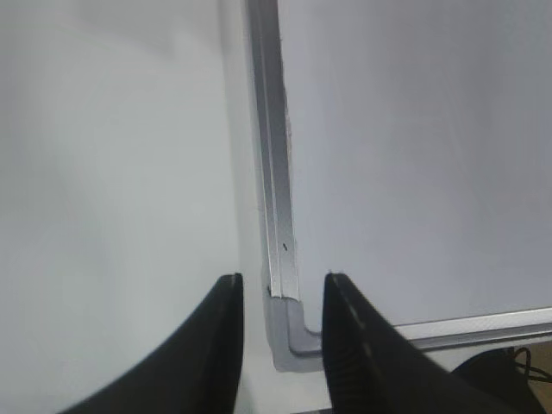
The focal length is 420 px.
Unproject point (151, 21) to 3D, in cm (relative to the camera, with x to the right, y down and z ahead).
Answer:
(-7.6, -10.5, 26.1)

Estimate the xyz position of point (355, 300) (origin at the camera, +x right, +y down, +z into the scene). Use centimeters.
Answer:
(1.8, 2.5, 9.9)

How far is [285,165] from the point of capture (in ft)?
0.917

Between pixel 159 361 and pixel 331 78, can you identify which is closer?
pixel 159 361

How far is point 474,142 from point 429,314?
0.411 feet

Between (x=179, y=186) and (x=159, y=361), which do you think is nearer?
(x=159, y=361)

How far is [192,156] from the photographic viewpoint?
0.899 feet

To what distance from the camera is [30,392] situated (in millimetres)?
281

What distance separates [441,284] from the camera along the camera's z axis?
0.305m

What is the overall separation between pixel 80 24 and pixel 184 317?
196mm

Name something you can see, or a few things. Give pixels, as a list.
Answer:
- dark cable [528,362]

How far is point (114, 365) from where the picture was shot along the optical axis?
286mm

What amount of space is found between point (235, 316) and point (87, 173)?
0.207m

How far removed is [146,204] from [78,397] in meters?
0.138

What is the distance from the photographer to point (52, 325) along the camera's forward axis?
0.911 feet

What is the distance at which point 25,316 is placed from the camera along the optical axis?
275 millimetres

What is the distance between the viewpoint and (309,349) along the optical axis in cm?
30.1
